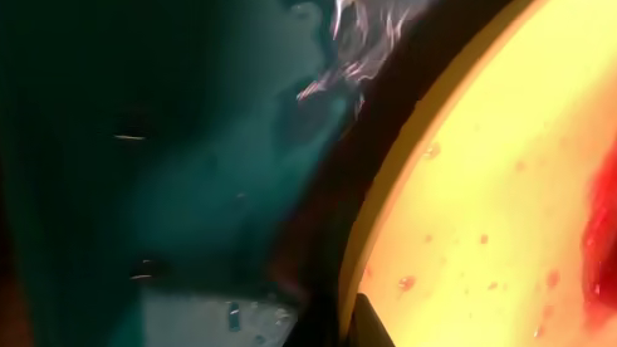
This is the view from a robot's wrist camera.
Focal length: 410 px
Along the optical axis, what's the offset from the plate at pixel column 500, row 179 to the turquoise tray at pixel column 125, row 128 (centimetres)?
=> -2.0
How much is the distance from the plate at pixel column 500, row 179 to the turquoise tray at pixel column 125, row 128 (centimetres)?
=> 8.1
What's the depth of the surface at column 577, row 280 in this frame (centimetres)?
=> 11.7
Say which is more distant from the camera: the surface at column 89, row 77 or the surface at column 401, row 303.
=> surface at column 401, row 303
